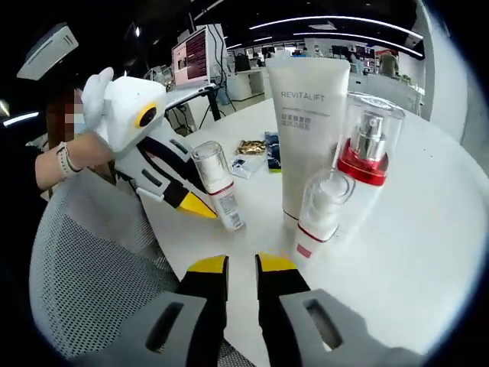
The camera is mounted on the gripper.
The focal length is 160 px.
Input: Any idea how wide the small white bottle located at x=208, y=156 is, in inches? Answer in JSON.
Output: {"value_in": 1.1}
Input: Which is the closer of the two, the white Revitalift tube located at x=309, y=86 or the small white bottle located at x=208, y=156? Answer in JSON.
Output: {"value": "white Revitalift tube"}
